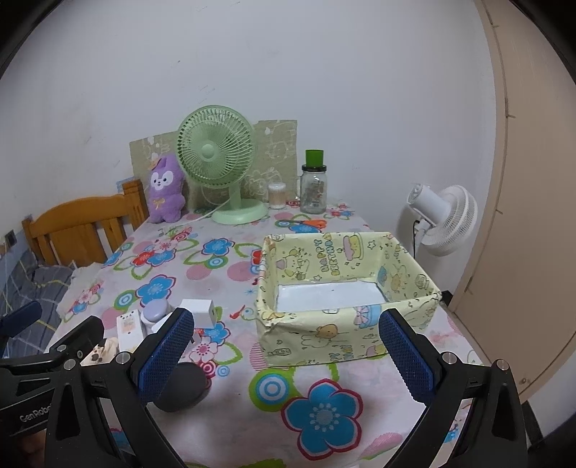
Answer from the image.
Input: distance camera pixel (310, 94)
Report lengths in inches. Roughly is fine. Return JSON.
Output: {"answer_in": 23}
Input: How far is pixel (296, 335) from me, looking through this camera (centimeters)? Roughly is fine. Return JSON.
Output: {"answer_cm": 20}
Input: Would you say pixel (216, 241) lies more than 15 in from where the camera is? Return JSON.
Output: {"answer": true}
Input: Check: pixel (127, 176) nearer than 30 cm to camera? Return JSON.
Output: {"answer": false}
